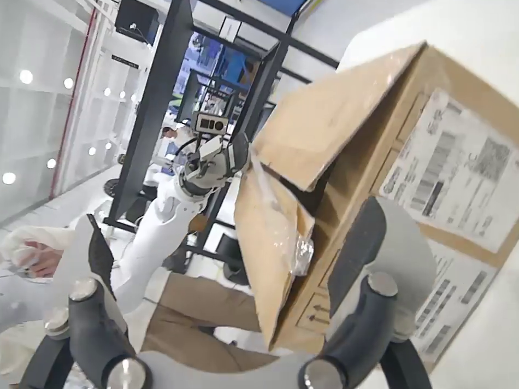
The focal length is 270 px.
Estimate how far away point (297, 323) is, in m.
0.201
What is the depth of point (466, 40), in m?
0.315
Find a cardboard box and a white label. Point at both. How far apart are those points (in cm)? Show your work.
Cardboard box: at (406, 127), depth ≈ 16.7 cm
White label: at (457, 175), depth ≈ 17.9 cm
Difference in the image plane ≈ 5.5 cm
Depth difference = 17.9 − 16.7 = 1.2 cm
Distance = √(difference in the image plane² + depth difference²) = √(5.5² + 1.2²) = 5.6 cm
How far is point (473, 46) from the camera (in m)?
0.301
